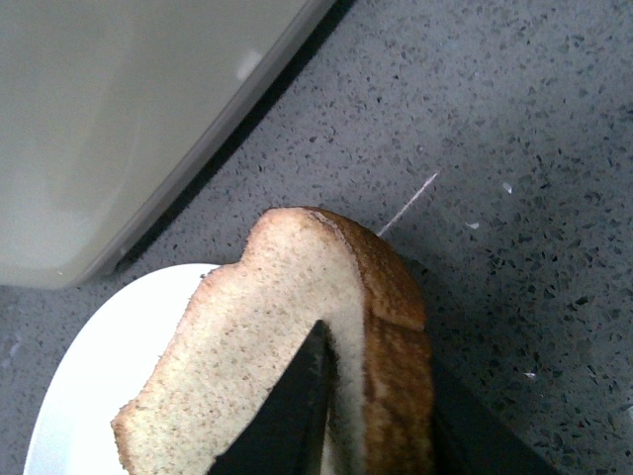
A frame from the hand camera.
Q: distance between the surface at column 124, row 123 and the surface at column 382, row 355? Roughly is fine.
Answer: 0.12 m
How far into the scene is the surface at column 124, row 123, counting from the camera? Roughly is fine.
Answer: 0.14 m
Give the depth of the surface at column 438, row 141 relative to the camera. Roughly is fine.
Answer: 0.14 m
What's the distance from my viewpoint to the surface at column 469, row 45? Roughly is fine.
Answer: 0.14 m
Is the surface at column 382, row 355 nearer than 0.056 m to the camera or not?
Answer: No
